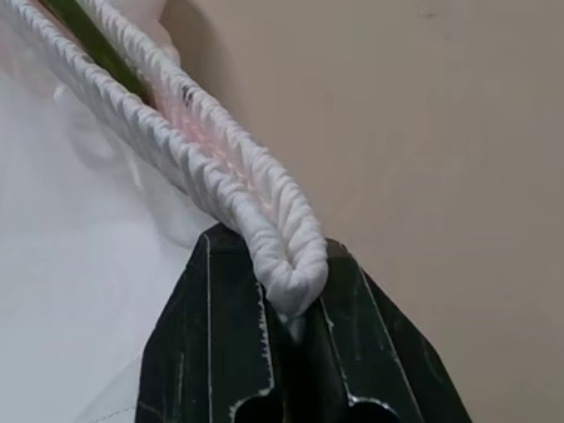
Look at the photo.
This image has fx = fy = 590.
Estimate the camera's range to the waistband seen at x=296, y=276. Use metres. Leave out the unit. 0.069
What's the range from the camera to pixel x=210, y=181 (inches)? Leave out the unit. 3.3
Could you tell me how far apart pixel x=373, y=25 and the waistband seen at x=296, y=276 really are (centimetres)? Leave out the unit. 25.4
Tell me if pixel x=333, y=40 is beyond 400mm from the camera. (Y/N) N
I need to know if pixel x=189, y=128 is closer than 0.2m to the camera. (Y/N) Y
